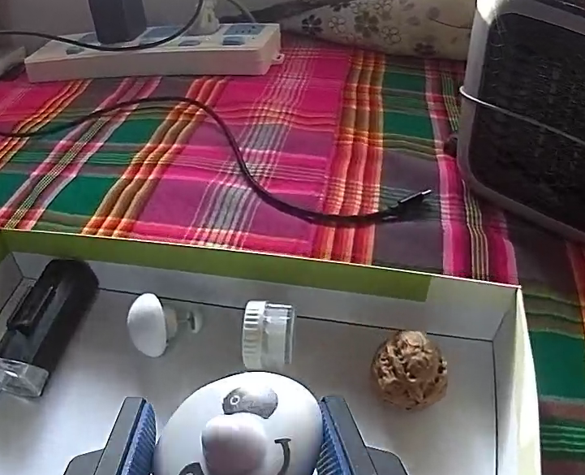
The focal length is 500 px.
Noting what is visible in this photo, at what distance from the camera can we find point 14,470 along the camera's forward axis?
0.515 ft

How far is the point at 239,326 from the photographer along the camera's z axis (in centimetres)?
21.0

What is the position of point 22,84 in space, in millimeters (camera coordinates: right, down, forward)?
(-278, -170, 456)

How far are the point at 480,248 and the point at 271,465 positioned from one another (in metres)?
0.187

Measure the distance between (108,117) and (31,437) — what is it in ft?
0.890

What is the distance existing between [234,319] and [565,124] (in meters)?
0.187

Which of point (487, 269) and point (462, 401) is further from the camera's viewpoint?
point (487, 269)

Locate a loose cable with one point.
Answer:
[242, 168]

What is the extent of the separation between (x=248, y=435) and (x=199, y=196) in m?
0.201

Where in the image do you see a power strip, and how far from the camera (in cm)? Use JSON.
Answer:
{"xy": [152, 53], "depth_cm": 41.5}

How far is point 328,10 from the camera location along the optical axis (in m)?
0.457

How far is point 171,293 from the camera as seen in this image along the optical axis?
0.217m

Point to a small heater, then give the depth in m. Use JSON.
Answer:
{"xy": [569, 106], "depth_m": 0.212}

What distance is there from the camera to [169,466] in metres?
0.099

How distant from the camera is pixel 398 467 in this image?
3.52 inches

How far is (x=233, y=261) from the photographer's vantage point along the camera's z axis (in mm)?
200

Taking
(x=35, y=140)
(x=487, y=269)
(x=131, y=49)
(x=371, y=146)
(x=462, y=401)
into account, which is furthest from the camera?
(x=131, y=49)

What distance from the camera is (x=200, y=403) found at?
0.358ft

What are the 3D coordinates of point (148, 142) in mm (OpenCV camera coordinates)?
(-98, -67, 333)

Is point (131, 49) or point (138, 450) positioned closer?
point (138, 450)
